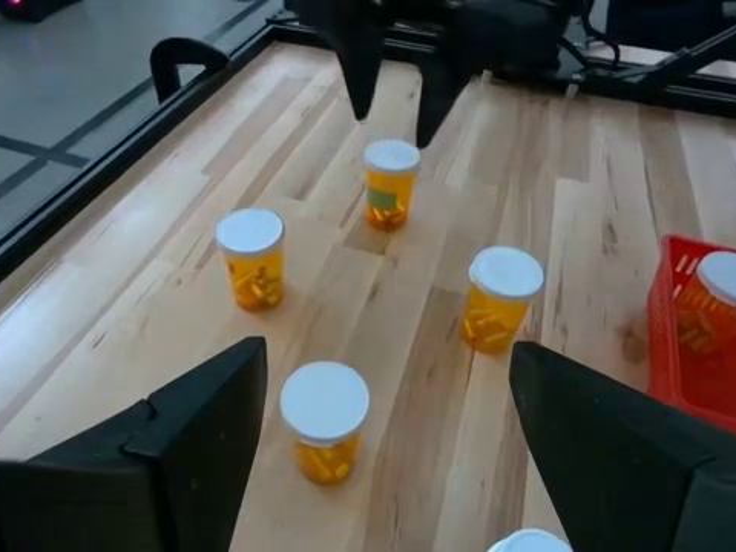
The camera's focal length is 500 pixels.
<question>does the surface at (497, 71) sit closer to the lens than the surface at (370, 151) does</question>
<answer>Nope</answer>
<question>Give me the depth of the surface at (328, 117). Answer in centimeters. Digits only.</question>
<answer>57.0</answer>
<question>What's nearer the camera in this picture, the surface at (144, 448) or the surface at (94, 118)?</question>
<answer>surface at (144, 448)</answer>
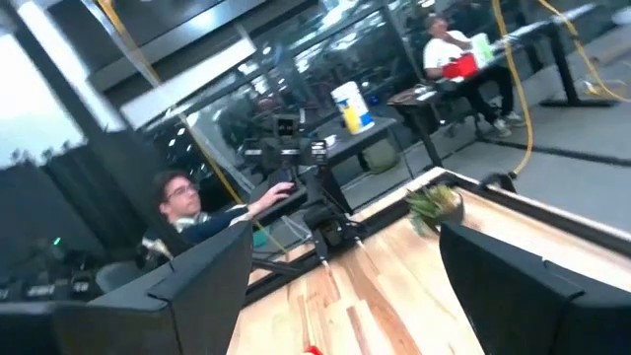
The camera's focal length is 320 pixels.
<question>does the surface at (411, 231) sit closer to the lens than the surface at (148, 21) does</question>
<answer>Yep</answer>
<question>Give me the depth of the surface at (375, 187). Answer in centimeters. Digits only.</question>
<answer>343.1</answer>
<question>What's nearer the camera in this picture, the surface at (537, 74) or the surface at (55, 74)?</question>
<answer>surface at (55, 74)</answer>
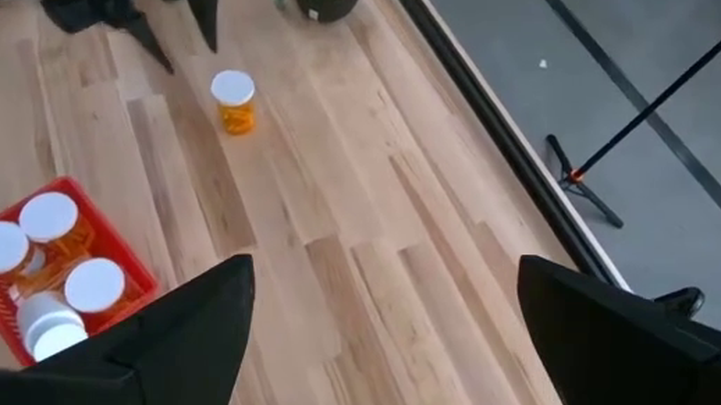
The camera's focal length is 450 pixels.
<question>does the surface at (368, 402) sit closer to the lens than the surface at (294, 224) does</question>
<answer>Yep</answer>
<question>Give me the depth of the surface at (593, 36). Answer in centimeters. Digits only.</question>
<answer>196.7</answer>
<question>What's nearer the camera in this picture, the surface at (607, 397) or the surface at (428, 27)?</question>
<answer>surface at (607, 397)</answer>
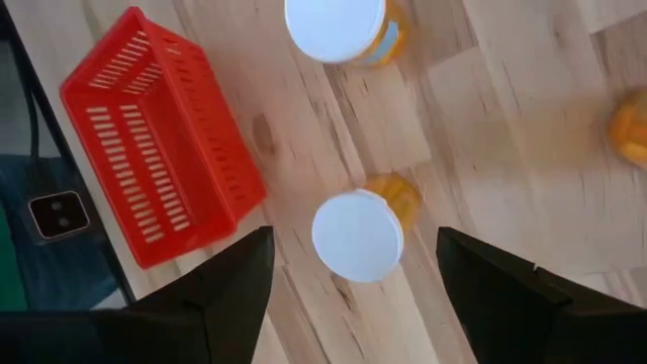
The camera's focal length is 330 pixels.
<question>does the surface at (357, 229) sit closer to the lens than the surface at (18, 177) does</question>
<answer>Yep</answer>
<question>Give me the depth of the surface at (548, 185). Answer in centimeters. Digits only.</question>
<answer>17.4</answer>
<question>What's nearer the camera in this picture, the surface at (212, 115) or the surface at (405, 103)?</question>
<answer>surface at (405, 103)</answer>
